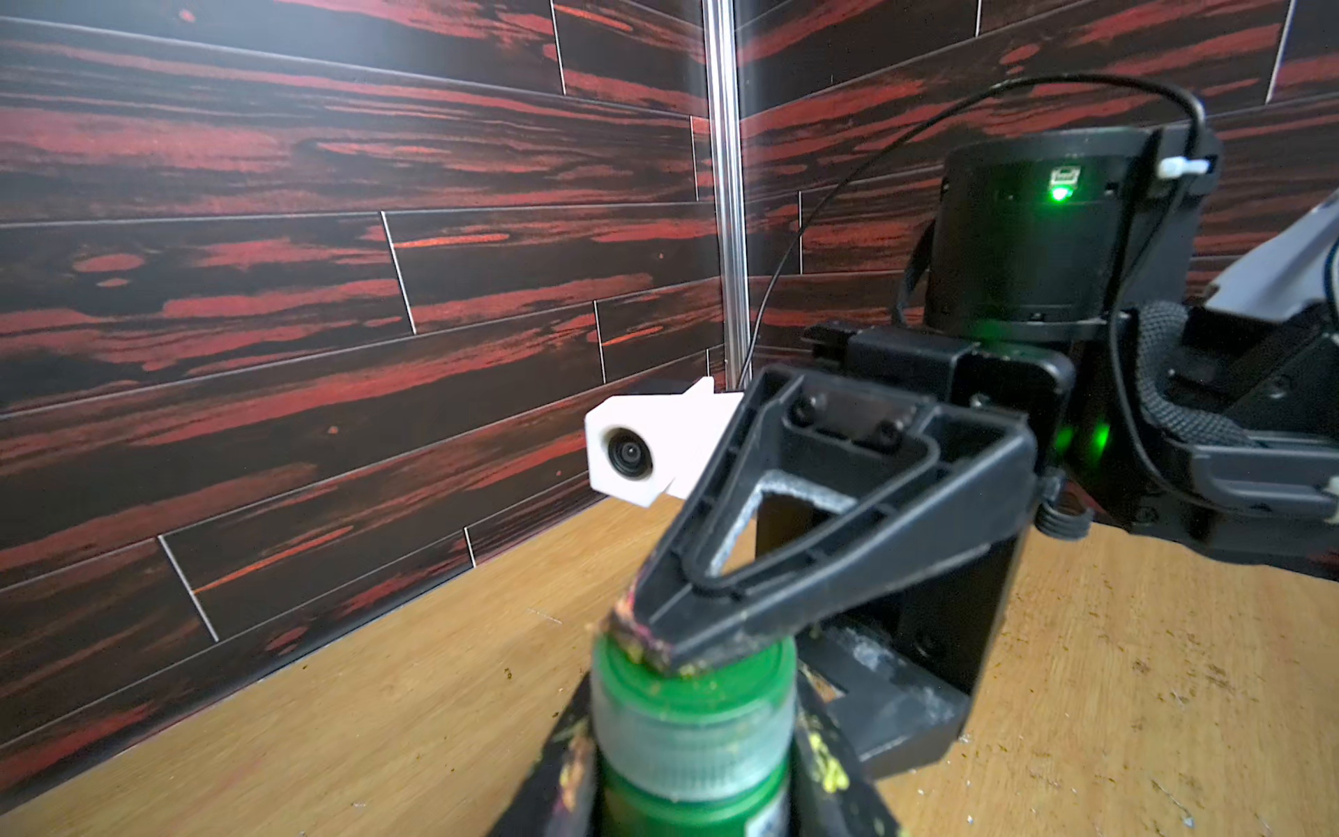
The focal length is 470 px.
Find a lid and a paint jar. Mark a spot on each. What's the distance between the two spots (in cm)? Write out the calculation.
Lid: pixel (698, 685), depth ≈ 7.0 cm
Paint jar: pixel (691, 794), depth ≈ 6.6 cm
Offset in the image plane ≈ 1.3 cm
Depth offset = 7.0 - 6.6 = 0.4 cm
Distance = √(offset in the image plane² + depth offset²) = √(1.3² + 0.4²) = 1.4 cm
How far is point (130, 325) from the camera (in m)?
0.34
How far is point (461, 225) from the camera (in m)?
0.49
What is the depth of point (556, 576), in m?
0.53
